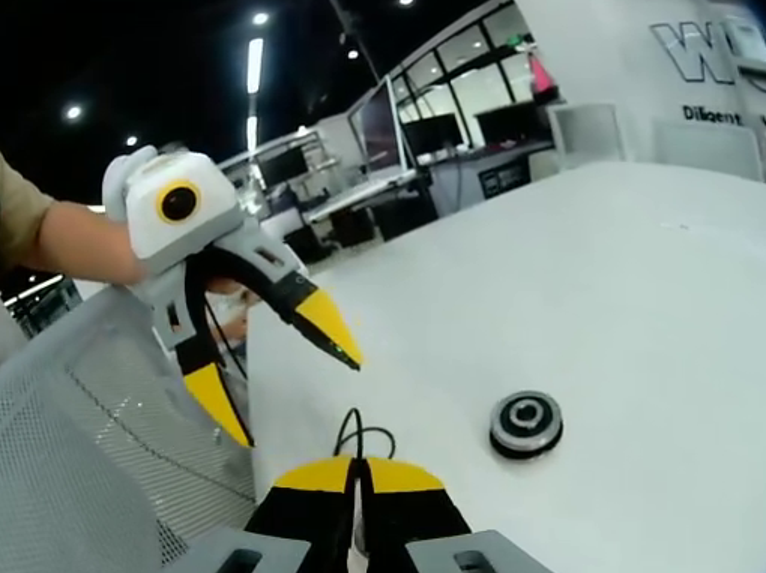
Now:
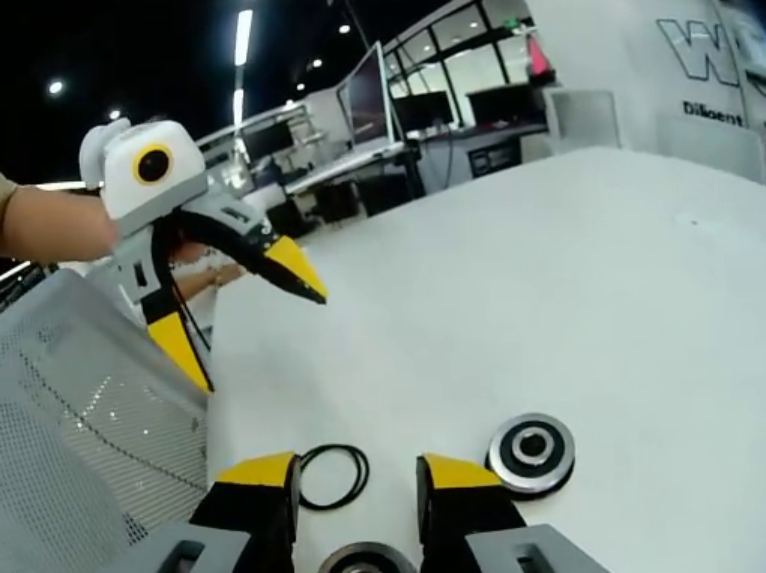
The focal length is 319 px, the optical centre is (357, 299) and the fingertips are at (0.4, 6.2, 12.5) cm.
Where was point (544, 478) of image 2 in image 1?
[537, 438]
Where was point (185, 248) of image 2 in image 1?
[221, 282]
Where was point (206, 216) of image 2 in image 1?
[239, 257]
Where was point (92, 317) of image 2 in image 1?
[132, 336]
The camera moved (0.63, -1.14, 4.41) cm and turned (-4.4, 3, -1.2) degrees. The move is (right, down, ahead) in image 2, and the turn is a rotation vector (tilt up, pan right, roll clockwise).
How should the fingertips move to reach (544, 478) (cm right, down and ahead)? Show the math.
Match in image 1: (537, 438)
Lens distortion: too large to triangulate
Estimated depth ≈ 9.9 cm
Right of the camera ≈ 7.7 cm
Down from the camera ≈ 7.4 cm
From the fingertips = (right, down, depth) - fingertips = (7.7, 7.4, 9.9) - (0.4, 6.2, 12.5) = (7.3, 1.2, -2.6) cm
Between the fingers? no
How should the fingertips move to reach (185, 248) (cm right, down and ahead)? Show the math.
Match in image 1: (221, 282)
Lens distortion: too large to triangulate
Estimated depth ≈ 22.4 cm
Right of the camera ≈ -13.7 cm
Down from the camera ≈ -4.0 cm
From the fingertips = (right, down, depth) - fingertips = (-13.7, -4.0, 22.4) - (0.4, 6.2, 12.5) = (-14.1, -10.2, 9.9) cm
Between the fingers? no
